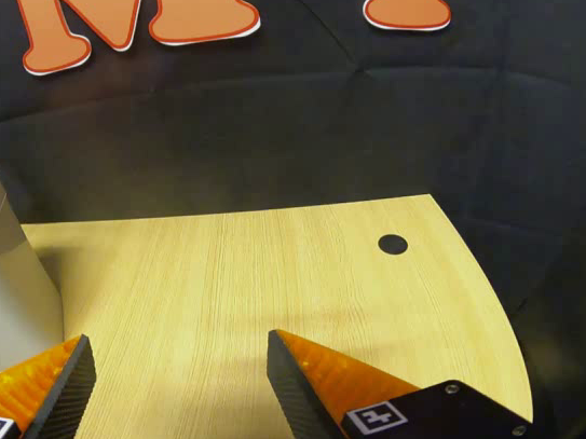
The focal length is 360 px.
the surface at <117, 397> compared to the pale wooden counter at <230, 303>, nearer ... the surface at <117, 397>
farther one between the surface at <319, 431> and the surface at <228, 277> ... the surface at <228, 277>
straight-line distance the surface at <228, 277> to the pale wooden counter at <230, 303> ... 5.5 cm
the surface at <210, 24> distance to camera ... 38.9 cm
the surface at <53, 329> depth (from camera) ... 39.9 cm
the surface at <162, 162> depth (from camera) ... 54.0 cm
